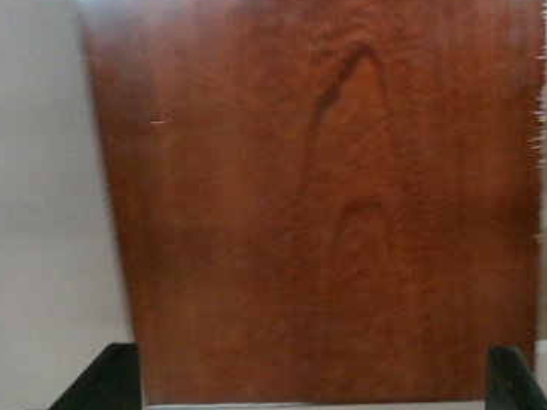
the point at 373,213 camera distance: 34.5cm
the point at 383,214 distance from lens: 34.4cm
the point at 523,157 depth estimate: 31.8cm
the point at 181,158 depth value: 35.3cm
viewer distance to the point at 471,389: 37.6cm
